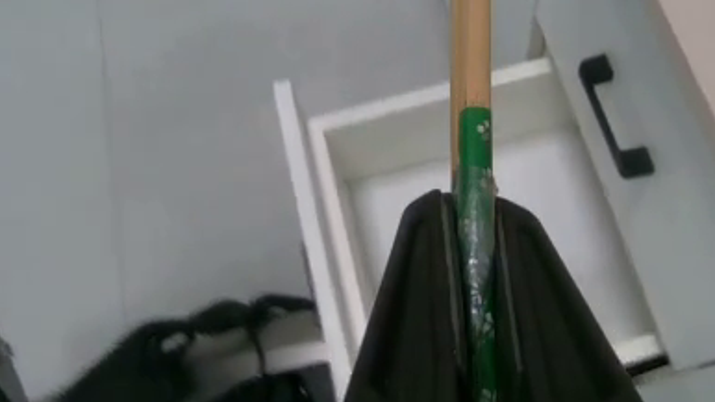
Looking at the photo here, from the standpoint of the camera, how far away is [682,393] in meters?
0.433

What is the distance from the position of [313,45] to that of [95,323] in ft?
2.394

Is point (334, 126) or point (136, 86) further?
point (136, 86)

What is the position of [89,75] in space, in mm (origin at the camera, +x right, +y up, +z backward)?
(-593, 280, -1439)

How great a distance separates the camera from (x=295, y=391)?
881 millimetres

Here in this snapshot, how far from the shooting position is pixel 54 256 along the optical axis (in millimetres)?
1319

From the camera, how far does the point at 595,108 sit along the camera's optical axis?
0.466 meters

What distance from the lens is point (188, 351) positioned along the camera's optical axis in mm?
912

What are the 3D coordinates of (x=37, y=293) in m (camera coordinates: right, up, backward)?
(-0.648, -0.192, -1.301)

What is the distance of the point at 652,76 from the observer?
1.246 ft

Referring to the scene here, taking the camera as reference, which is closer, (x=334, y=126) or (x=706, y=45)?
(x=706, y=45)

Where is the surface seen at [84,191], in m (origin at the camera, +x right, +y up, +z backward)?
(-0.573, 0.017, -1.349)

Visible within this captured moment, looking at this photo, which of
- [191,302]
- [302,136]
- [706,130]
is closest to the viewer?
[706,130]

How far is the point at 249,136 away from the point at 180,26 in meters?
0.331

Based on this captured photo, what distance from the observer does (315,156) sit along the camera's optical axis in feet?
2.192

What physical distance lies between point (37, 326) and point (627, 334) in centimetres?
113.5

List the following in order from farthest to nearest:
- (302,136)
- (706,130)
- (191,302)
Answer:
(191,302), (302,136), (706,130)

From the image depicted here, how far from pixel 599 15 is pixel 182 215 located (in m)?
1.012

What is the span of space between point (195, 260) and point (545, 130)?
0.784m

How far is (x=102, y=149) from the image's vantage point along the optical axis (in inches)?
53.99

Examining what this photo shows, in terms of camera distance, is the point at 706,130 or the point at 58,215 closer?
the point at 706,130

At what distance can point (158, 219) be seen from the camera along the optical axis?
1.292 m

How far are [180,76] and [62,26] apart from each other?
33.9 cm
